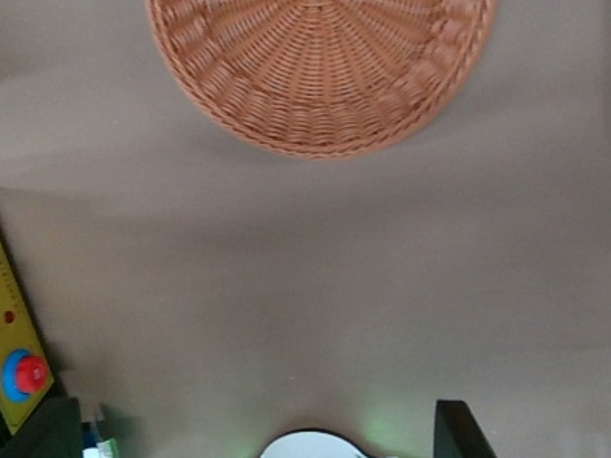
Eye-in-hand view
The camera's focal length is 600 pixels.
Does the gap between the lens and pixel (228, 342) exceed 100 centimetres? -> Nope
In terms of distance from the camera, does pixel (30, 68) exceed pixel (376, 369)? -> Nope
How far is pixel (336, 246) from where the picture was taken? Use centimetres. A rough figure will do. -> 65
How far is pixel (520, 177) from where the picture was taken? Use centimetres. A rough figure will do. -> 59
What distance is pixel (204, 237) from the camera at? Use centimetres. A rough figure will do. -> 66
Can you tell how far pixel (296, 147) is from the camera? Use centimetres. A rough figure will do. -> 55
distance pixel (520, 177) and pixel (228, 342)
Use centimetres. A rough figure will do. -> 38
